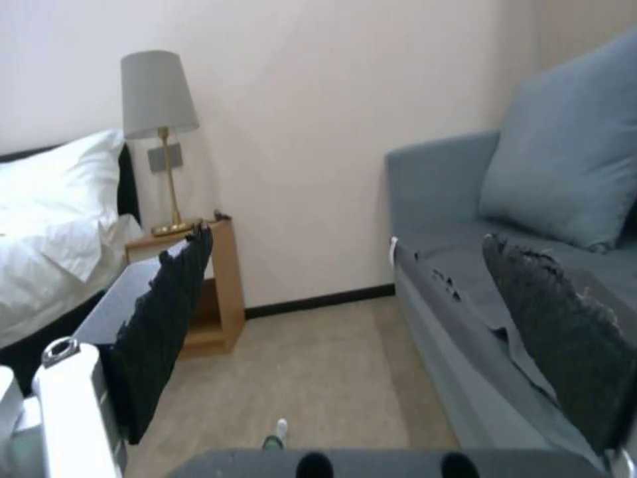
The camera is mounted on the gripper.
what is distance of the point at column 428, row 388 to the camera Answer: Its depth is about 1.04 m.
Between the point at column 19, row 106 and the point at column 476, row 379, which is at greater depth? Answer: That would be the point at column 19, row 106.
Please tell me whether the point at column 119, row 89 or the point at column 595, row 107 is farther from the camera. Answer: The point at column 119, row 89 sits farther back.
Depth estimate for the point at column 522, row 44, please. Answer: Its depth is about 1.54 m.
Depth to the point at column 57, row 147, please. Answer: That's 1.67 m.
